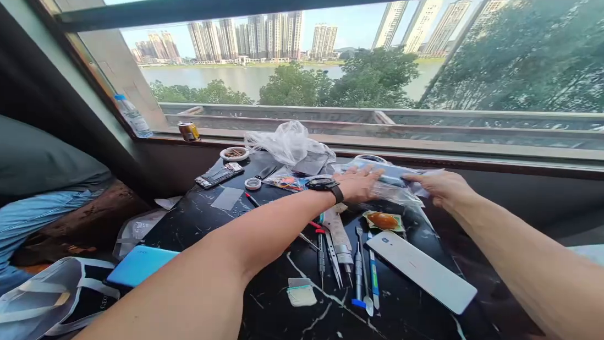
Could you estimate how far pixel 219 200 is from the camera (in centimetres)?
39.8

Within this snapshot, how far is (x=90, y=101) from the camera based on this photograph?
44.5cm

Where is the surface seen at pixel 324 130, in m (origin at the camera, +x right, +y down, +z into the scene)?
(0.092, -0.231, 0.798)

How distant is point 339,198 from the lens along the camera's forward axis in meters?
0.311

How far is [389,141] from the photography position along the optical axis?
822 mm

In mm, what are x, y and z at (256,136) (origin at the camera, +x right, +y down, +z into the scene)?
(-156, -152, 568)

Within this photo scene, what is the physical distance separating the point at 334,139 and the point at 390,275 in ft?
1.972

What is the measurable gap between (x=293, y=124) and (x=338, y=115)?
25.31 inches

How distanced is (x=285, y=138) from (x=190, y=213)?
15.30 inches

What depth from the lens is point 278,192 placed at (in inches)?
18.65

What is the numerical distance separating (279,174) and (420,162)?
483 mm

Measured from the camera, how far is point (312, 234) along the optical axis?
366 millimetres

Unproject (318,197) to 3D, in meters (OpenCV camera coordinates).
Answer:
(0.021, 0.055, 0.270)

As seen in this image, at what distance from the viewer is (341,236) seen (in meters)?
0.350

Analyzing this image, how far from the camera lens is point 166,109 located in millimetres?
960

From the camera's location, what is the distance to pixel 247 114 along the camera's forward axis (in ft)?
3.463
